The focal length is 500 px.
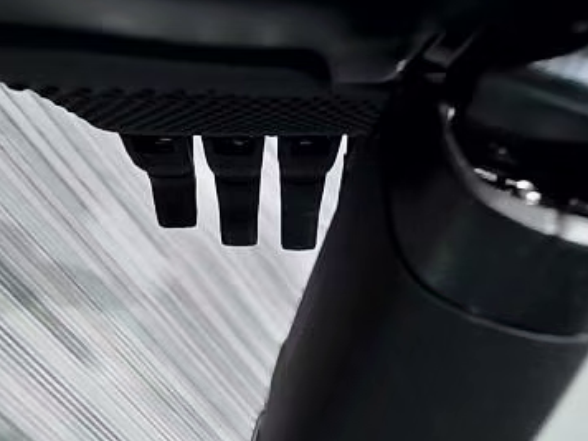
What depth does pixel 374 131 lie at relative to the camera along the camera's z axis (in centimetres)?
6.5

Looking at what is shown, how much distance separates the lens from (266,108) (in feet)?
0.231

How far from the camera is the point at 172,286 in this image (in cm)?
37.0

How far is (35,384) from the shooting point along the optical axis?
0.921 ft

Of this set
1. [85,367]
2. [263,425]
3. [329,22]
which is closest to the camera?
[329,22]

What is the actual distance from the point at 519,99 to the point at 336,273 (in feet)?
0.096

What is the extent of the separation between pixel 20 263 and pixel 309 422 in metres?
0.275

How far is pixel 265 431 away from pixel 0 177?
0.278 metres

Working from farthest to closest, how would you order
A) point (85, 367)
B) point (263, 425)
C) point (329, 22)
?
point (85, 367)
point (263, 425)
point (329, 22)

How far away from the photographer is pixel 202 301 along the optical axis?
1.274 feet

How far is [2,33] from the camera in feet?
0.178

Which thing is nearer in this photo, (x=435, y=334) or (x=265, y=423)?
(x=435, y=334)

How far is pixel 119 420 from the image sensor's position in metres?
0.314

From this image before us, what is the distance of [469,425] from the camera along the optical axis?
0.201ft

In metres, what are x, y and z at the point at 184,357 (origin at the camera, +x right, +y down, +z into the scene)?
(-0.082, 0.101, 0.364)

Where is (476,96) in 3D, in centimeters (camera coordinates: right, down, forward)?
(1.9, -1.3, 5.3)

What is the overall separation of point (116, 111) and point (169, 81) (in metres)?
0.021

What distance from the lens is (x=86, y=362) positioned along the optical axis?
0.307 metres

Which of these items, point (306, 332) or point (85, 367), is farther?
point (85, 367)

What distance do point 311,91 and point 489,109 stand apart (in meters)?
0.021

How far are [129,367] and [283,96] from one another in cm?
30.6

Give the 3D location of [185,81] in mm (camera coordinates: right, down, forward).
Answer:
(-13, -17, 61)

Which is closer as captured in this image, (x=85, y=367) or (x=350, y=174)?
(x=350, y=174)
